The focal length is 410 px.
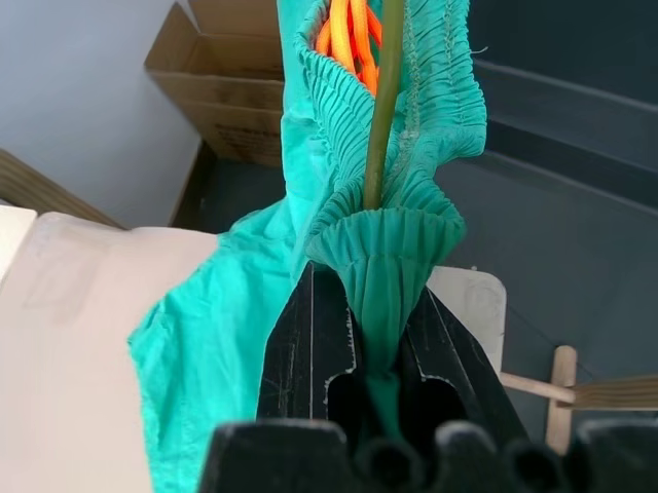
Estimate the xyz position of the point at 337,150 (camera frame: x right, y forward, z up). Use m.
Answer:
(0.004, 0.116, 0.027)

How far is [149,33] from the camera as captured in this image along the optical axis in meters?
0.861

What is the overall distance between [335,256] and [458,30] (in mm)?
92

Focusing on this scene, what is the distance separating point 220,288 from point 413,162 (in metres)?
0.239

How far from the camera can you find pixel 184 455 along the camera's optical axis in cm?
27.0

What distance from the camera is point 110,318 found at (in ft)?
1.072

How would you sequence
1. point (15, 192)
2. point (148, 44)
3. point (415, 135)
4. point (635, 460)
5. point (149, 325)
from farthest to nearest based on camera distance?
point (148, 44), point (15, 192), point (149, 325), point (415, 135), point (635, 460)

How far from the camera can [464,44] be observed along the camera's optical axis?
0.398ft

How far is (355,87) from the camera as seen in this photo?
113 millimetres

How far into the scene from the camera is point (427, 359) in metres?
0.063

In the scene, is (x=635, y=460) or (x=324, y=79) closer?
(x=635, y=460)

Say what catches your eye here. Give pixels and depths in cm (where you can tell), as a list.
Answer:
- wire hanger (384, 114)
- shorts (247, 299): 30.0 cm

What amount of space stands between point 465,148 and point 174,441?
26.9cm

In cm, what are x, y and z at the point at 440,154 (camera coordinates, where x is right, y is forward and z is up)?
(3.0, 10.5, 2.4)

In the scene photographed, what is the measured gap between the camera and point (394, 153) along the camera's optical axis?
0.322ft

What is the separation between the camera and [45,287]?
0.355m

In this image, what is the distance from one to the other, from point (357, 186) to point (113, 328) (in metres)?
0.300

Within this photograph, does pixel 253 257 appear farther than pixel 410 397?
Yes
